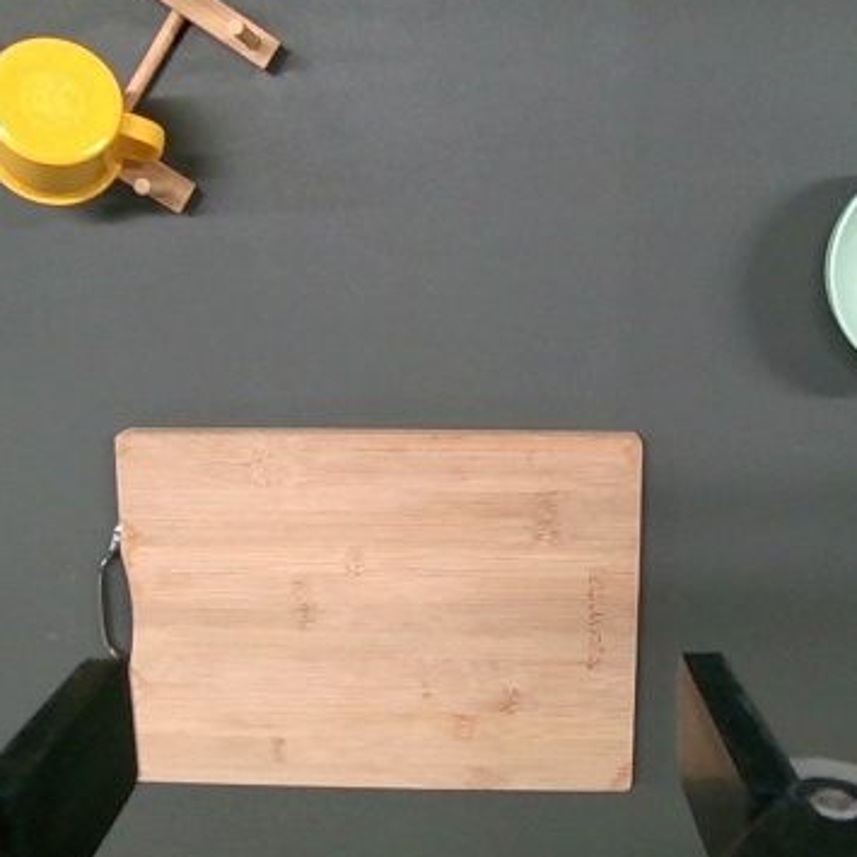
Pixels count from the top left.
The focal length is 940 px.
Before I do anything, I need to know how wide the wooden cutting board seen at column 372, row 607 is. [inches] Roughly 12.9 in
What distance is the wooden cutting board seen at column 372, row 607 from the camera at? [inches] Roughly 23.8 in
